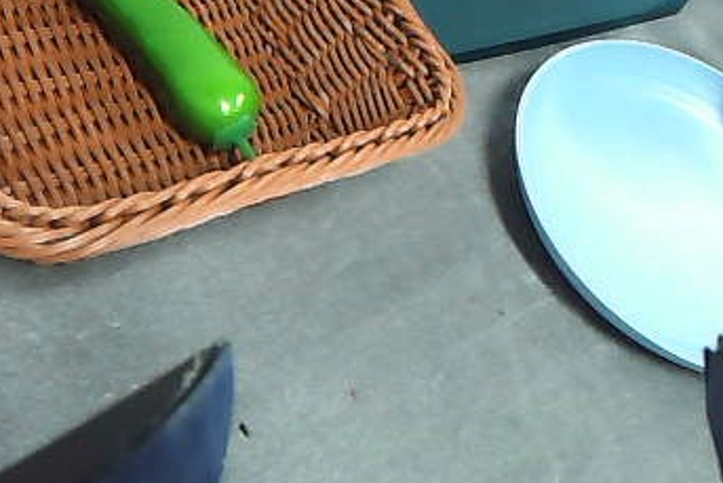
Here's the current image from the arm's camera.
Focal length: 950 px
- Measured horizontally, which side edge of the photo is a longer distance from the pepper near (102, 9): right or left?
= right
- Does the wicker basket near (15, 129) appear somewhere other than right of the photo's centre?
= yes
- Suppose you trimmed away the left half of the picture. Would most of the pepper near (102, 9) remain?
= no
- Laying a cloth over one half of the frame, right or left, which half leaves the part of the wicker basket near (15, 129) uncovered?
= right
